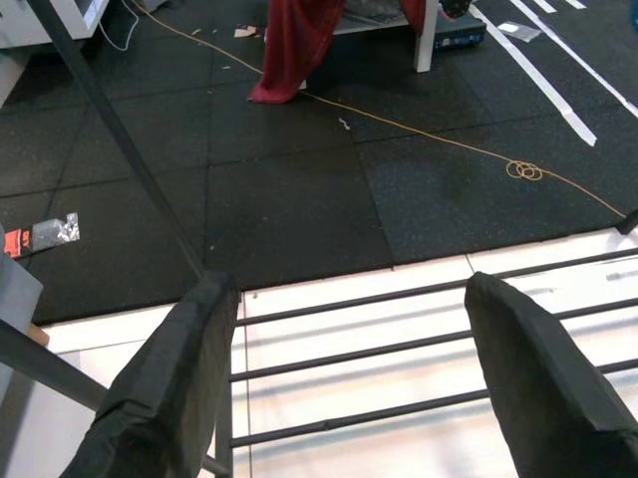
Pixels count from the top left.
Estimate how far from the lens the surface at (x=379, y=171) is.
About 1110mm

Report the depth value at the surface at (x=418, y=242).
About 971mm

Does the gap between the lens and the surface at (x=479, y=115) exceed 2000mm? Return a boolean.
False

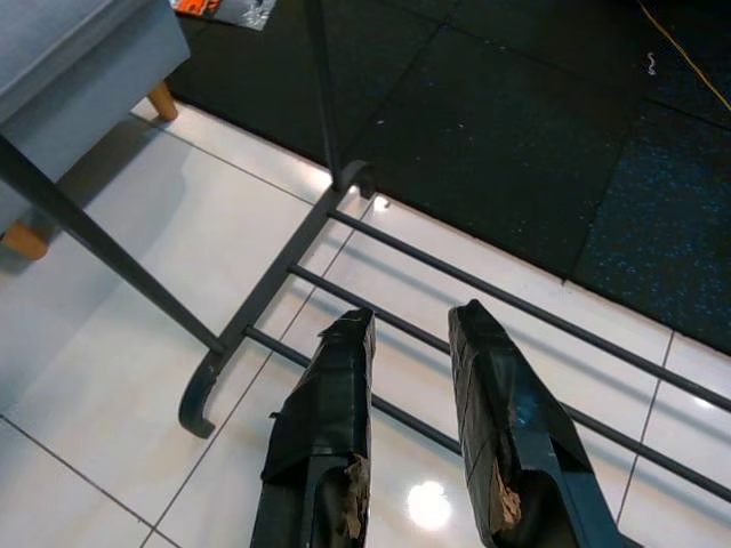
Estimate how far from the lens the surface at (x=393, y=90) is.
About 861mm

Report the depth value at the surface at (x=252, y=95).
About 873mm

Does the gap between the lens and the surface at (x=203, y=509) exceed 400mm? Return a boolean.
True

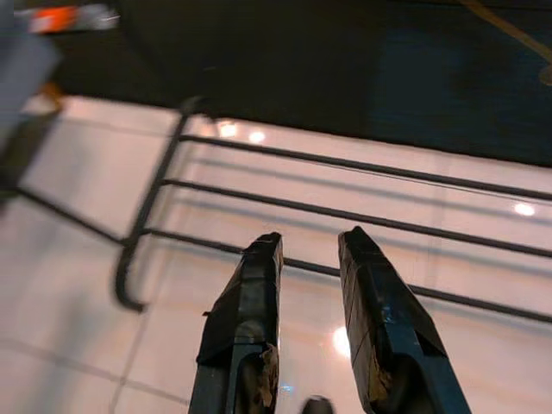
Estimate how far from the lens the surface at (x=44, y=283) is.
About 793mm

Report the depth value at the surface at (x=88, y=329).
About 740mm

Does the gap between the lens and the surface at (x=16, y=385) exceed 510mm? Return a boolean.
True

